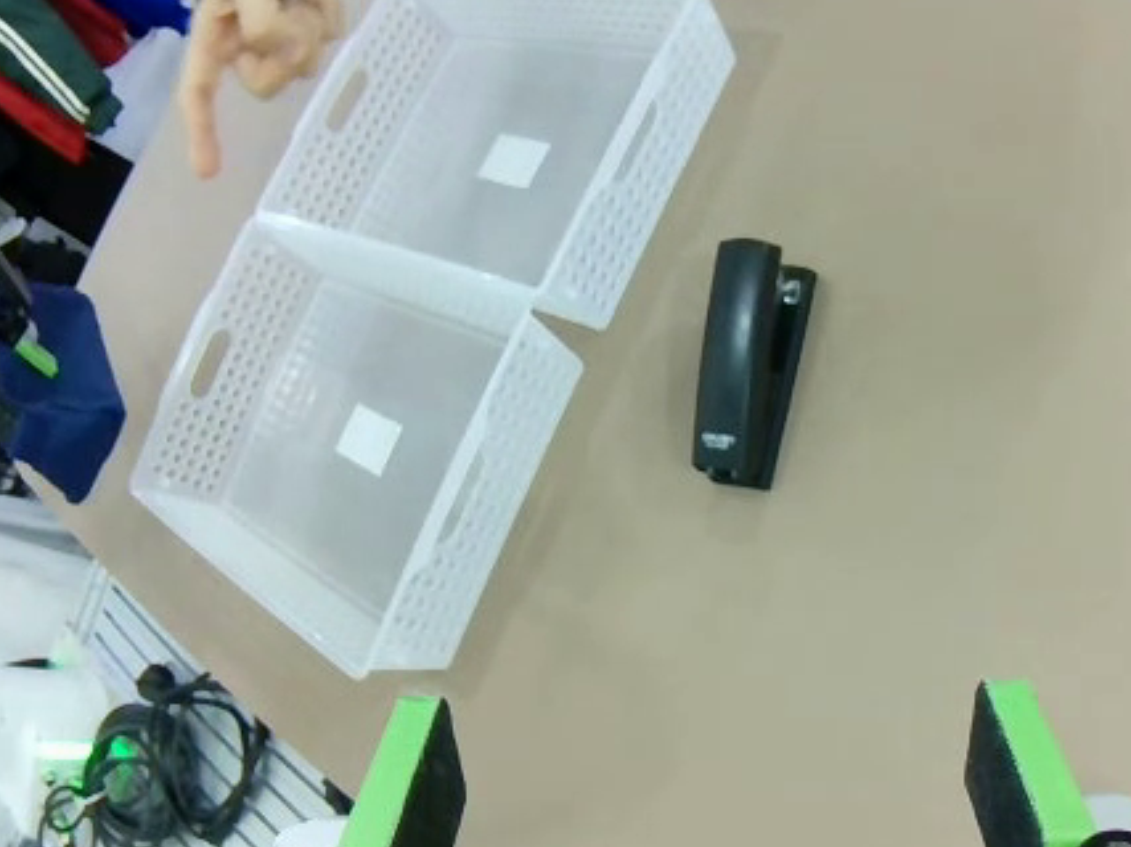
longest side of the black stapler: 11.4 cm.
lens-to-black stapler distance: 44.8 cm.
